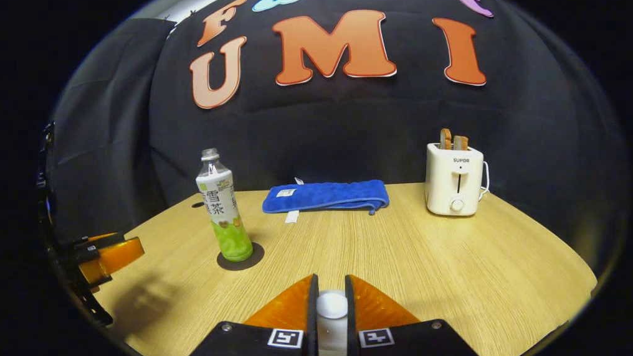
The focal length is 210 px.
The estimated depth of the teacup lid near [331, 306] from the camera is 10 cm.
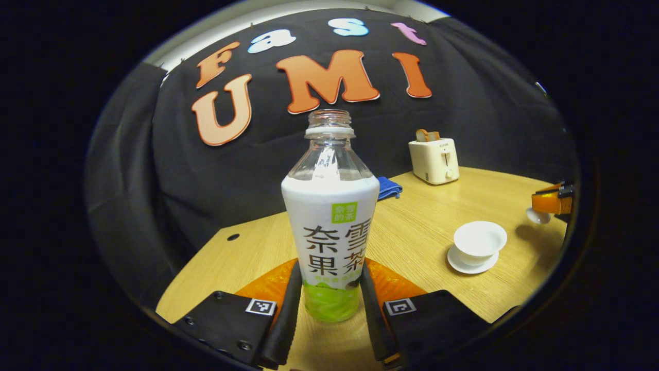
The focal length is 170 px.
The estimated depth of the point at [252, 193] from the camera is 61 cm.
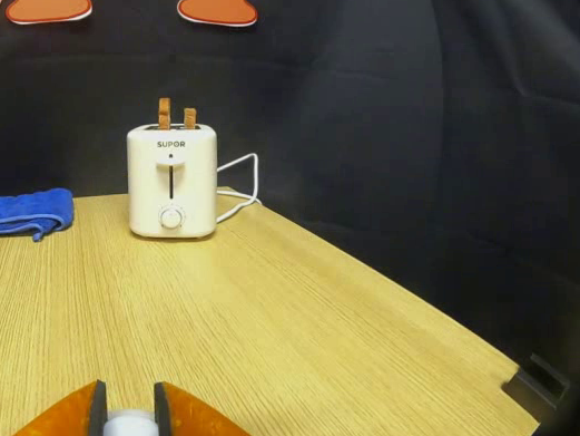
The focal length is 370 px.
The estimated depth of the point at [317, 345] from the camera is 30 cm.
